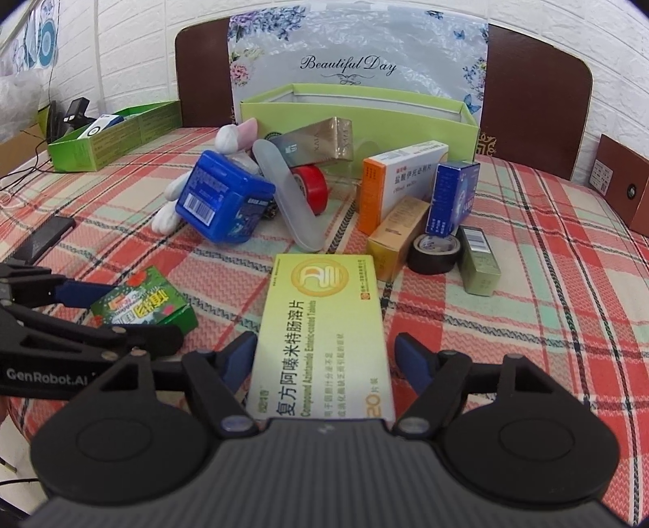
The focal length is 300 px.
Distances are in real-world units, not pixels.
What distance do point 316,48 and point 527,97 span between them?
1.248 ft

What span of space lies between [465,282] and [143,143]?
644 millimetres

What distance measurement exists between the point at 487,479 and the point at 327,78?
57.1 cm

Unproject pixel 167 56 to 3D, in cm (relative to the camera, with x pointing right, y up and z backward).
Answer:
(-38.6, 50.6, -53.3)

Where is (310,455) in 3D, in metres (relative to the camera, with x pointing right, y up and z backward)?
(-0.003, -0.036, -0.048)

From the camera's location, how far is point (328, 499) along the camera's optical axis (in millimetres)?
37

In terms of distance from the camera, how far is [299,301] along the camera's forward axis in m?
0.17

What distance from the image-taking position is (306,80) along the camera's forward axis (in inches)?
19.03

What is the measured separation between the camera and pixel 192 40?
483 mm

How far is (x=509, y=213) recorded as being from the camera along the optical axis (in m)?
0.30

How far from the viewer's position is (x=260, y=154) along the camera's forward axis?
27.4 centimetres

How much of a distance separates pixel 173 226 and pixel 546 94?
23.08 inches

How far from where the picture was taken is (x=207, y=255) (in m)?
0.24

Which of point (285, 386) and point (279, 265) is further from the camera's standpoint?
point (279, 265)

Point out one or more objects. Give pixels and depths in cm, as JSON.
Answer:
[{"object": "green tray", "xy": [114, 134], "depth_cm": 43.6}, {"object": "long yellow medicine box", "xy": [325, 333], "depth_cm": 15.3}, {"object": "open light-green box", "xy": [365, 118], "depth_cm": 29.0}, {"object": "black tape roll", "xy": [434, 254], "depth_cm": 21.1}, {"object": "red tape roll", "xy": [310, 189], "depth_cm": 25.7}, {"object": "small olive box", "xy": [479, 260], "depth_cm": 20.0}]

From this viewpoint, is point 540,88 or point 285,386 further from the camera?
point 540,88

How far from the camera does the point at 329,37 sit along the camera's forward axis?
0.42 metres

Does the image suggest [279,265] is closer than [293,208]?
Yes
